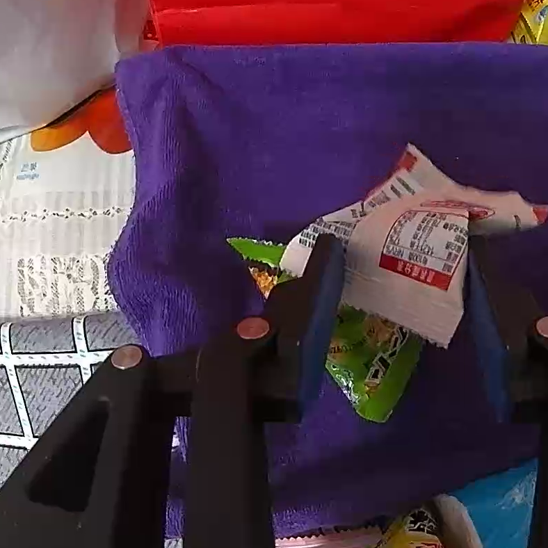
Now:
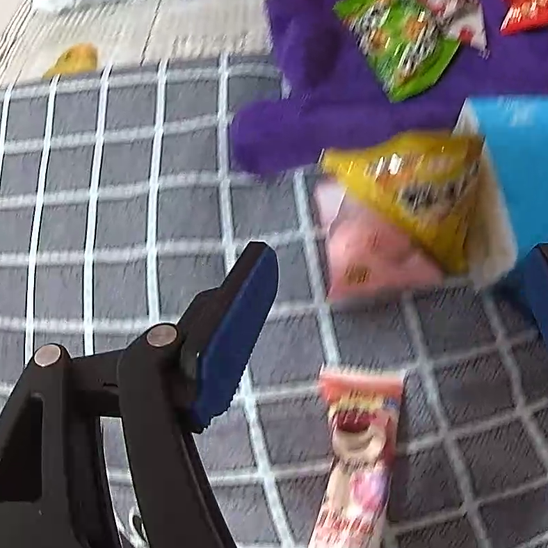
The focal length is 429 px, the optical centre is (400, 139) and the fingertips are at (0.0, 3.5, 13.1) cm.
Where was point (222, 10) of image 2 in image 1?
[75, 200]
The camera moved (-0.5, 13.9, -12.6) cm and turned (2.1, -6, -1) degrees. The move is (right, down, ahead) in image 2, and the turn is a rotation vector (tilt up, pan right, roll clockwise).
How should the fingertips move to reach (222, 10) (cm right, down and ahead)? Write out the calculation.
In image 1: (75, 200)
Lens distortion: too large to triangulate
Estimated depth ~ 31.1 cm
Right of the camera ~ -14.3 cm
Down from the camera ~ -10.4 cm
From the fingertips = (right, down, depth) - fingertips = (-14.3, -10.4, 31.1) - (0.0, 3.5, 13.1) = (-14.3, -13.9, 18.0) cm
Between the fingers? no
